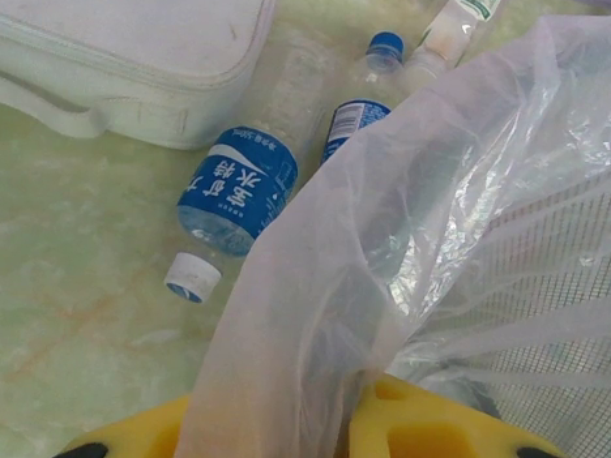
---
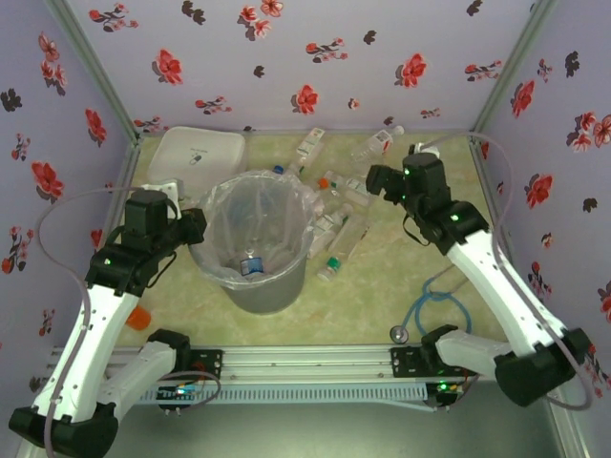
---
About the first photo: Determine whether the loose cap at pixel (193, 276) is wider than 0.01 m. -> yes
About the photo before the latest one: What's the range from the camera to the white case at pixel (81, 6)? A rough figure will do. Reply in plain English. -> The camera is separated from the white case at pixel (81, 6) by 0.31 m.
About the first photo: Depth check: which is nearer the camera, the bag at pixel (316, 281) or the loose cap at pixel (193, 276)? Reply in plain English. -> From the camera's viewpoint, the closer of the bag at pixel (316, 281) and the loose cap at pixel (193, 276) is the bag.
